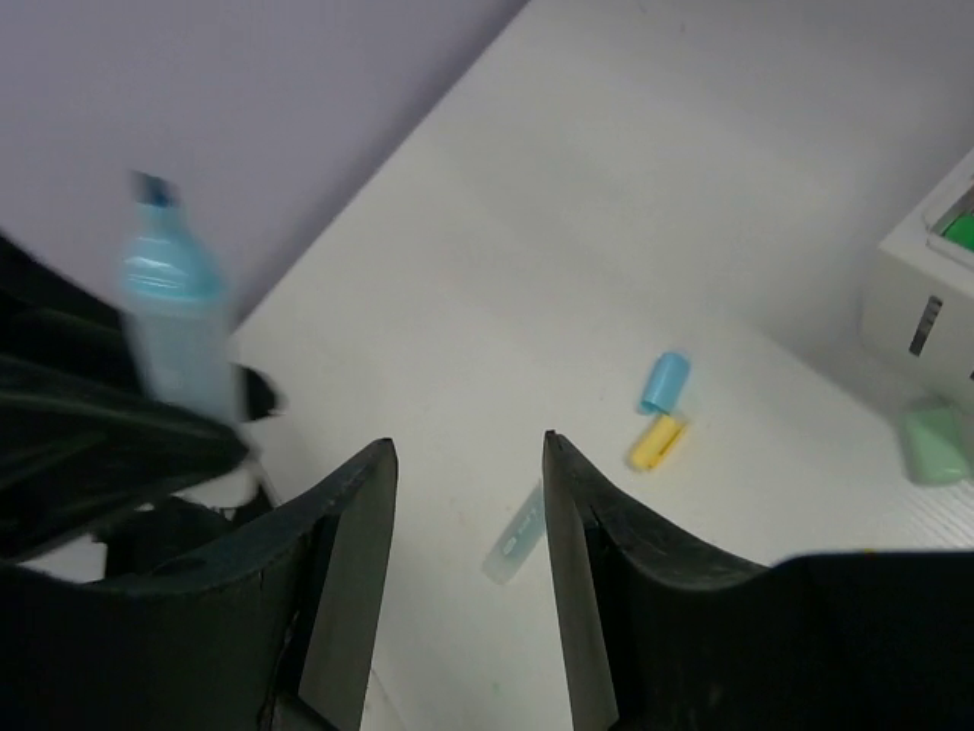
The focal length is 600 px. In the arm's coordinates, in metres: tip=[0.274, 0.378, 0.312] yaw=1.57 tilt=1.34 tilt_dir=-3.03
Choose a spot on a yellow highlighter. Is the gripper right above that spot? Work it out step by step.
Yellow highlighter: pixel (661, 437)
Where the gripper would land: (679, 569)
Error right in the image ≈ 0.004 m
Error up in the image ≈ 0.081 m
Image right, in the arm's axes = (cos(yaw), sin(yaw)) = (cos(1.57), sin(1.57)) = (0.001, 1.000)
Image up, in the arm's axes = (-sin(yaw), cos(yaw)) = (-1.000, 0.001)
Move = error right × image right + error up × image up = 0.004 × (0.001, 1.000) + 0.081 × (-1.000, 0.001) = (-0.081, 0.004) m
Goal = tip + move = (0.274, 0.378) + (-0.081, 0.004) = (0.193, 0.382) m
Distance to move = √((-0.081)² + 0.004²) = 0.081 m
Lined up (within 0.02 m)? 0.081 ≥ 0.02, so no
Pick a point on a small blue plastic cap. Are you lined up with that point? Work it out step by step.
Small blue plastic cap: pixel (671, 372)
Where the gripper would land: (679, 569)
Error right in the image ≈ 0.017 m
Error up in the image ≈ 0.124 m
Image right, in the arm's axes = (cos(yaw), sin(yaw)) = (cos(1.57), sin(1.57)) = (0.001, 1.000)
Image up, in the arm's axes = (-sin(yaw), cos(yaw)) = (-1.000, 0.001)
Move = error right × image right + error up × image up = 0.017 × (0.001, 1.000) + 0.124 × (-1.000, 0.001) = (-0.124, 0.017) m
Goal = tip + move = (0.274, 0.378) + (-0.124, 0.017) = (0.150, 0.395) m
Distance to move = √((-0.124)² + 0.017²) = 0.125 m
Lined up (within 0.02 m)? 0.125 ≥ 0.02, so no
